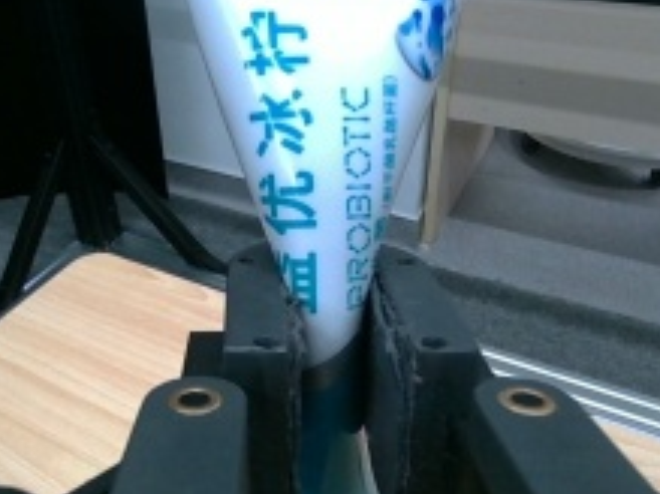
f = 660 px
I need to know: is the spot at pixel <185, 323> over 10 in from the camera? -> Yes
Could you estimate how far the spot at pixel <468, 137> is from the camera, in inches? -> About 65.1 in
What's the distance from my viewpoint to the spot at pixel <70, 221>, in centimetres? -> About 167.3 cm
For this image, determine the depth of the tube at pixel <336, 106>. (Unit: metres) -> About 0.078 m
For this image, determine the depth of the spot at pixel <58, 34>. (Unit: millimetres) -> About 1196 mm
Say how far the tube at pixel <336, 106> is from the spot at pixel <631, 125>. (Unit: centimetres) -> About 130.4 cm
